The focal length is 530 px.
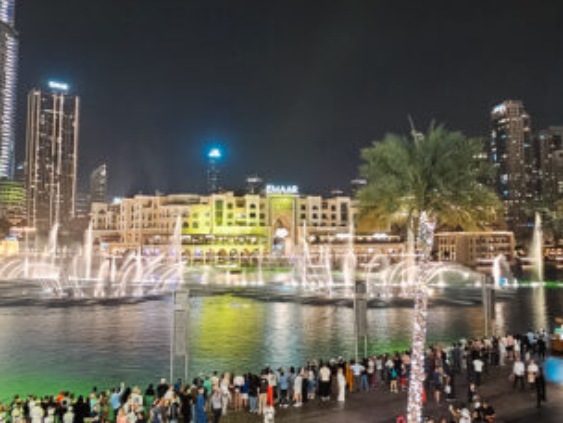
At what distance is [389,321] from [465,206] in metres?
30.8

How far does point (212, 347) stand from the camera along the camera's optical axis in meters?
35.0

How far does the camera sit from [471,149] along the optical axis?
18.1 m

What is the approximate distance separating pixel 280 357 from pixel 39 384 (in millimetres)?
13119

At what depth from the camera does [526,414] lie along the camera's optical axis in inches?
722

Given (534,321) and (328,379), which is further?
(534,321)

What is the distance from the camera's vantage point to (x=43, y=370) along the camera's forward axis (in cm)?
2865

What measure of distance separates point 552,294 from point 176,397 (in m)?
72.6

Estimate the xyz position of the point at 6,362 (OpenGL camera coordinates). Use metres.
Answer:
(-15.51, -8.60, -30.26)

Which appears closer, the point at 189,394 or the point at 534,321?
the point at 189,394

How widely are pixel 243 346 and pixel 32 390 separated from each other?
1415 cm

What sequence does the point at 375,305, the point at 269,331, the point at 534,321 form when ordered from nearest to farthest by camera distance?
the point at 269,331 → the point at 534,321 → the point at 375,305

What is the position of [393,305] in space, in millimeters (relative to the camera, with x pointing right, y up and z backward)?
(12519, -10597, -59523)

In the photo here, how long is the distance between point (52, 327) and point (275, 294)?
32.7 meters

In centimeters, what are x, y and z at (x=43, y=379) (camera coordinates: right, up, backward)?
(-1183, -841, -2668)

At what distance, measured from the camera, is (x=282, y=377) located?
21.0 m

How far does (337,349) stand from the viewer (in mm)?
34082

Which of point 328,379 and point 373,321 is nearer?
point 328,379

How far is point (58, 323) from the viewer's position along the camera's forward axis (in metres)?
44.5

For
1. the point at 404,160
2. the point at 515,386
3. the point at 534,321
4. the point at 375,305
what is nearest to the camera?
the point at 404,160

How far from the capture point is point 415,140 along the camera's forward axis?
18.0 meters

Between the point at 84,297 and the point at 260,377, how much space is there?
168 ft

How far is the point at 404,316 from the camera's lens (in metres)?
50.7
